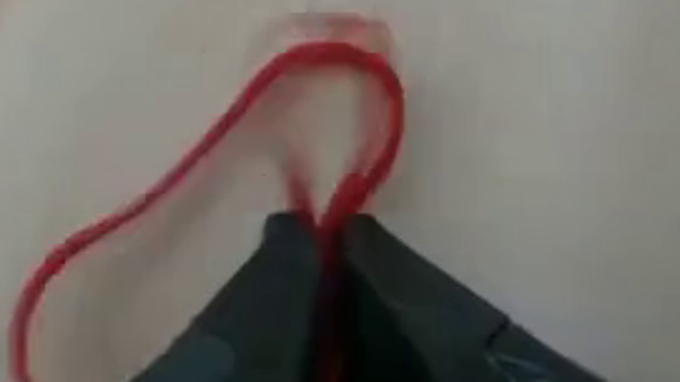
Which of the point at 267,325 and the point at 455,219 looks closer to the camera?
the point at 267,325

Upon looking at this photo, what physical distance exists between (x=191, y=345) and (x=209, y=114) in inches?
2.00

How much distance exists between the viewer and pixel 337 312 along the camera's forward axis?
0.097 m

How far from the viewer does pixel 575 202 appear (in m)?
0.112

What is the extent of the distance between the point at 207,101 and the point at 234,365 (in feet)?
0.185

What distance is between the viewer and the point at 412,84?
0.382 ft

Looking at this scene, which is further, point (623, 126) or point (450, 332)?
point (623, 126)

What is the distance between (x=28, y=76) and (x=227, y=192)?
0.117ft

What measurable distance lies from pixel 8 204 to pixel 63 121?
0.014 m

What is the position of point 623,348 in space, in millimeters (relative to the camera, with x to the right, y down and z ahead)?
(35, 19, 108)

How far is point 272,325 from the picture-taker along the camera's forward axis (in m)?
0.076

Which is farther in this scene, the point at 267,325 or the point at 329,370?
the point at 329,370

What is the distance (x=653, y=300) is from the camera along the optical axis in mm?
109

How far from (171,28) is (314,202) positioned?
0.112 ft

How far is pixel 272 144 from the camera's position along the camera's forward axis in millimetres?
114

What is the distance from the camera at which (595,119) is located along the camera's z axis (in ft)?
0.377

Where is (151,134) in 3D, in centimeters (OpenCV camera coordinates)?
(-2.7, -0.8, 11.5)

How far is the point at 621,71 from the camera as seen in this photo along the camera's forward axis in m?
0.116

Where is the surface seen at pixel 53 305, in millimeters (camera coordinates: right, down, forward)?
(-39, 16, 109)

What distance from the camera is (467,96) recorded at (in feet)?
0.380
